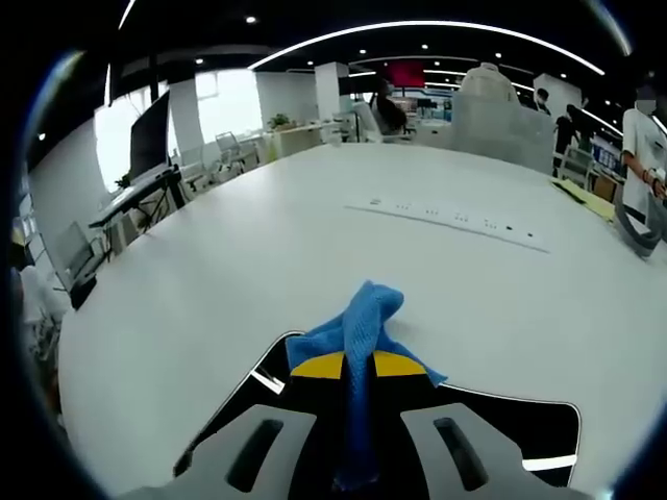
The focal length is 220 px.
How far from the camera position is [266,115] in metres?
4.424

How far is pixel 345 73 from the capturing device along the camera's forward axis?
4.628 m

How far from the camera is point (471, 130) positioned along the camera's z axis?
65.3 centimetres

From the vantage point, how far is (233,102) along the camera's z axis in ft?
11.809

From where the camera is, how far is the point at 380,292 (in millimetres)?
125

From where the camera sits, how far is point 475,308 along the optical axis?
0.153 metres

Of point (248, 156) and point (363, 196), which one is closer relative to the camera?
point (363, 196)

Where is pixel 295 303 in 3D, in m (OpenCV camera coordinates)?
(-0.043, 0.040, 0.177)

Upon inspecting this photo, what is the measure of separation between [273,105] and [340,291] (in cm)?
609.6

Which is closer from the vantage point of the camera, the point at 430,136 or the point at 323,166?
the point at 323,166

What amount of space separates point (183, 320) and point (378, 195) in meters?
0.322

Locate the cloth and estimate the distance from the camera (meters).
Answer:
(365,318), 0.114 meters

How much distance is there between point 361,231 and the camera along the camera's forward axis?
25.9cm

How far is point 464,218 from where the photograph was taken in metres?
0.270

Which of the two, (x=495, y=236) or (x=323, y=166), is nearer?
(x=495, y=236)

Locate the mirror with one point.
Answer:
(522, 429)

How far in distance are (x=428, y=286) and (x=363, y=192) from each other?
23.5 cm

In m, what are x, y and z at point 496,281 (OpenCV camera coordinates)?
(0.140, 0.024, 0.172)

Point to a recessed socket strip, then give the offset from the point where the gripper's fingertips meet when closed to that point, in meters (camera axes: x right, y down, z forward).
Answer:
(449, 217), offset (0.128, -0.108, 0.146)

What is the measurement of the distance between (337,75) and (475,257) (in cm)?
644.1
